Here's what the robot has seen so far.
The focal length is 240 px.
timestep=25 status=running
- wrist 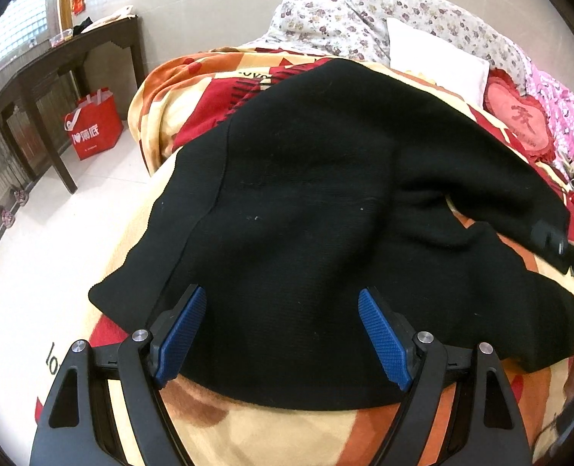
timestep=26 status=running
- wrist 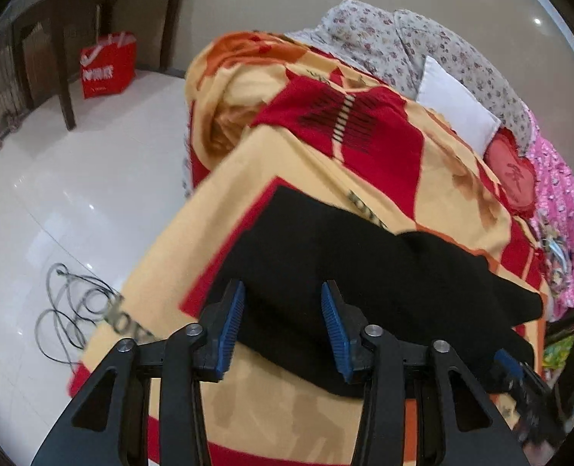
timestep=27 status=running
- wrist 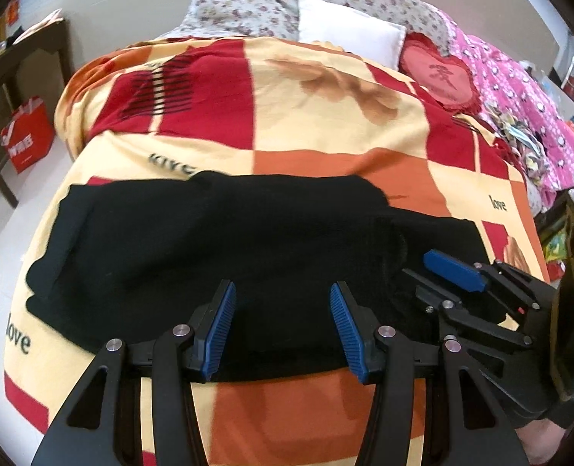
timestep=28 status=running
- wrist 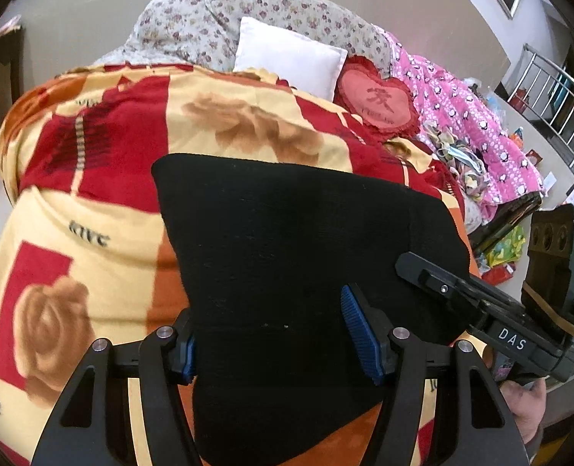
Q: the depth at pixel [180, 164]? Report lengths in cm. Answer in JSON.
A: {"estimate_cm": 11.3}
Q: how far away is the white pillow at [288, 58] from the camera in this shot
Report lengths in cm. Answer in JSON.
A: {"estimate_cm": 61.1}
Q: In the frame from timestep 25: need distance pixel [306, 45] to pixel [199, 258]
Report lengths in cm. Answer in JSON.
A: {"estimate_cm": 85.3}
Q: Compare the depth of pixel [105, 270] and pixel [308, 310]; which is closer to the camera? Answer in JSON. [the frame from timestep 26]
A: {"estimate": "pixel [308, 310]"}
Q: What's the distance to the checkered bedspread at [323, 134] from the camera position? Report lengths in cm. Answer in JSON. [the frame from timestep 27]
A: {"estimate_cm": 25.7}
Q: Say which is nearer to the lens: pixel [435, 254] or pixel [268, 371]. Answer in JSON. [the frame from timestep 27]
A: {"estimate": "pixel [268, 371]"}
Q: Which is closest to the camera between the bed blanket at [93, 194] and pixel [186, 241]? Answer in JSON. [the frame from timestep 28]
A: {"estimate": "pixel [186, 241]"}
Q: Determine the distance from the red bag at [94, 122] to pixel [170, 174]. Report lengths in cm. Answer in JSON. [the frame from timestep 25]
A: {"estimate_cm": 136.2}
